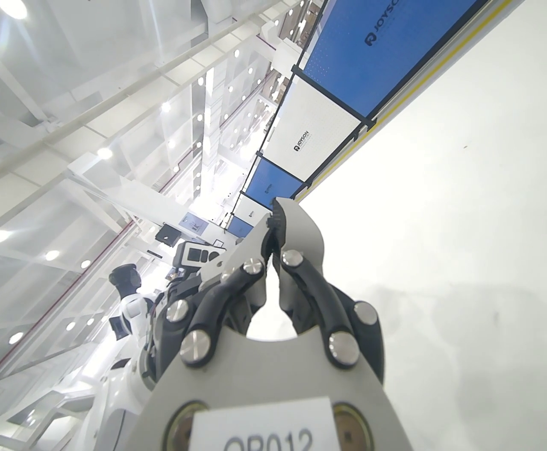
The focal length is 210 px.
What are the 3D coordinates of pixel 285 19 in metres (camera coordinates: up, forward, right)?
(8.233, 8.059, 0.371)

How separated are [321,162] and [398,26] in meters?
1.536

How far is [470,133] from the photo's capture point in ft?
0.709

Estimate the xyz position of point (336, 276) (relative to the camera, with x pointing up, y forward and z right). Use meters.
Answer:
(-0.094, 0.297, 0.093)

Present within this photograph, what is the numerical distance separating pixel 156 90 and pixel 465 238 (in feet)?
24.555

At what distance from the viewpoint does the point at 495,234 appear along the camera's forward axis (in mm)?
148

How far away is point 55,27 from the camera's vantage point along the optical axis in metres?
3.903

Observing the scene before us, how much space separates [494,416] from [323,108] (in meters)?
2.625

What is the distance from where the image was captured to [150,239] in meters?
6.824

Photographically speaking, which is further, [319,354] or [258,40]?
[258,40]

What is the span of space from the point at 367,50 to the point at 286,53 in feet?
24.158

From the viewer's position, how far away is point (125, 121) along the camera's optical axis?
511.6 centimetres

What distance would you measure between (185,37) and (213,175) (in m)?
4.501

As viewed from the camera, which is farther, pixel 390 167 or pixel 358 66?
pixel 358 66

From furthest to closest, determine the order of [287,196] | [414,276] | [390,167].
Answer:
[287,196] > [390,167] > [414,276]

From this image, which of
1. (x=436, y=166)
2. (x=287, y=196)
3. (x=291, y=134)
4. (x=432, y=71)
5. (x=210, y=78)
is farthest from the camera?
(x=210, y=78)

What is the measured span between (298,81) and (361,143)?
0.996m

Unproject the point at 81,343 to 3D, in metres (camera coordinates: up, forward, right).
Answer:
(-4.392, 6.471, -6.696)

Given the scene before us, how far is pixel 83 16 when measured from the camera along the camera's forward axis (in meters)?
4.161

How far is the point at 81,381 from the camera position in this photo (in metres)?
5.909

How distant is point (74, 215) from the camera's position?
530.4cm

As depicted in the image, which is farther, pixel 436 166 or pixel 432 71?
pixel 432 71

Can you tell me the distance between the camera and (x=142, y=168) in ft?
21.478
